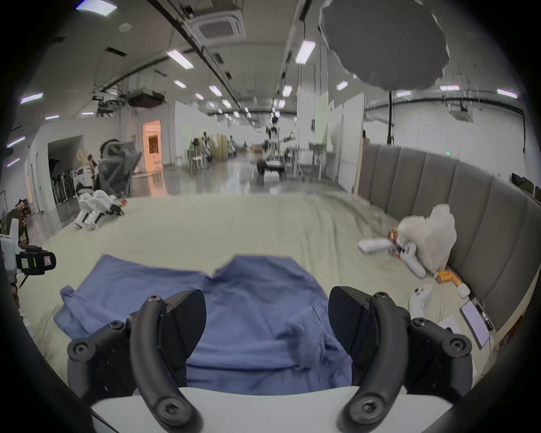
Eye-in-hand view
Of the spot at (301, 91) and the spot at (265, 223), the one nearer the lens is the spot at (265, 223).
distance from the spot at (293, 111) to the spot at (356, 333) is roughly 7.68 meters
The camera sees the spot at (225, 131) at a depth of 6.18 meters.
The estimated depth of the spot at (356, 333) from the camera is 0.06 meters.
